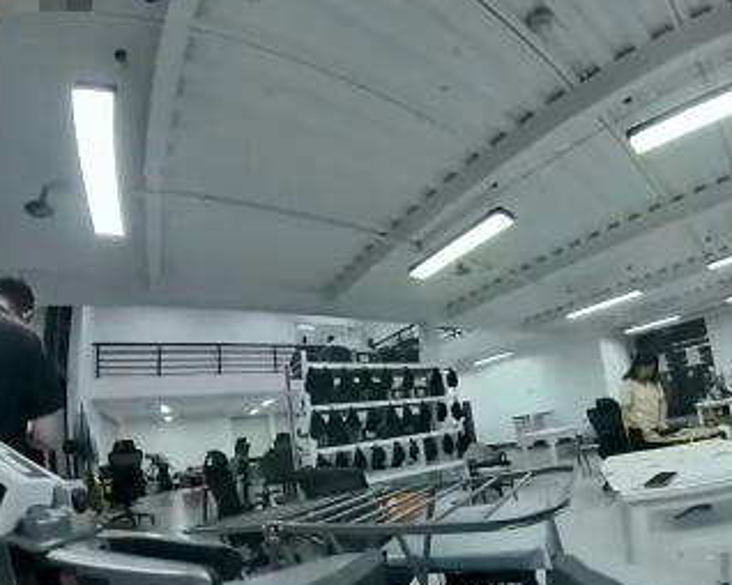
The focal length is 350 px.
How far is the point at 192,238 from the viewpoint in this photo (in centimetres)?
321.2

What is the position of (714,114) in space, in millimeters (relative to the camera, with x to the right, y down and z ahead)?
(1783, -1165, 1291)

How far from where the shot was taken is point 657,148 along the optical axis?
211.9 cm

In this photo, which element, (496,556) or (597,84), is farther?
(597,84)

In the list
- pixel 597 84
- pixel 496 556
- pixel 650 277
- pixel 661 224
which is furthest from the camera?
pixel 650 277

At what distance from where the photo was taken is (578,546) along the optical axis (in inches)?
68.26

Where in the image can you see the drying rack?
(417,500)

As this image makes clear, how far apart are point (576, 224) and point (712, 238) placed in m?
2.146

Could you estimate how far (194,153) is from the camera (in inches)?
91.44

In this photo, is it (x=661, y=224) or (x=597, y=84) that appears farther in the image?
(x=661, y=224)

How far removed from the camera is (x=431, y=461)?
3736mm

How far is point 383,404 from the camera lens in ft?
12.306

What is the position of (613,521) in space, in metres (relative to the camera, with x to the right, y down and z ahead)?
(2.043, 1.898, 1.986)

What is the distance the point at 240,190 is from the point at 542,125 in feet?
6.993

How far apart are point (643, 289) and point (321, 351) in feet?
14.592

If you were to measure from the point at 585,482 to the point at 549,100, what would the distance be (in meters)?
4.385

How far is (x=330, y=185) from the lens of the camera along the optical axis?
277.6 centimetres

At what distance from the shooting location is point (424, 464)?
3666 mm
